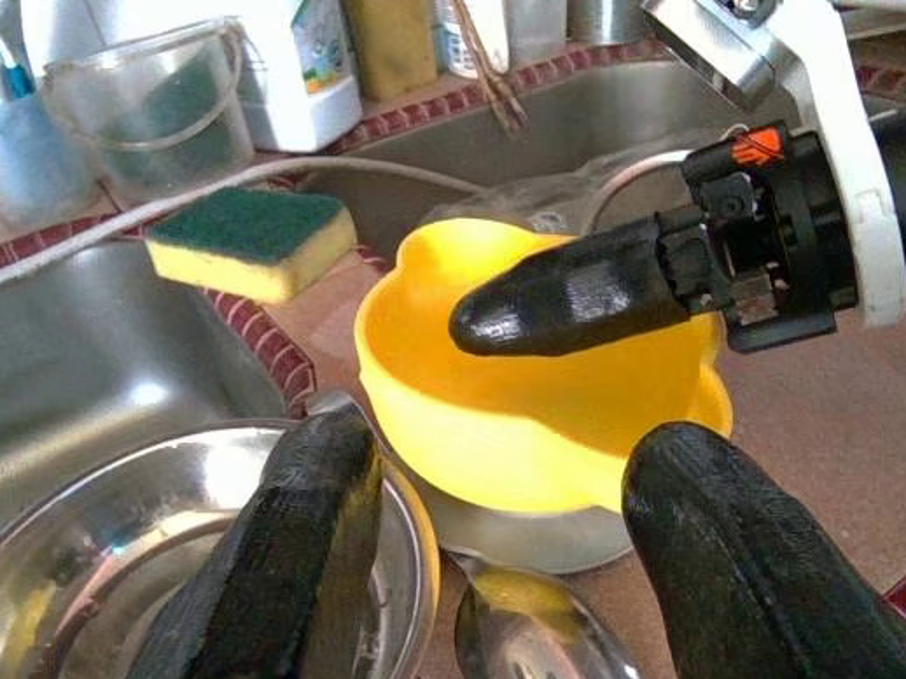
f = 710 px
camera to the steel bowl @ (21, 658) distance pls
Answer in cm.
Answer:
21.7 cm
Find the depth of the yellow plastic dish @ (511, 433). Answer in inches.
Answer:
7.2 in
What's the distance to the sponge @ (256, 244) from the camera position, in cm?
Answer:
37.2 cm
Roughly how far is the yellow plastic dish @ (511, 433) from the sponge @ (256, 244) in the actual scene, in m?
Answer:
0.241 m
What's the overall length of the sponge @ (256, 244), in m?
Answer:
0.111 m
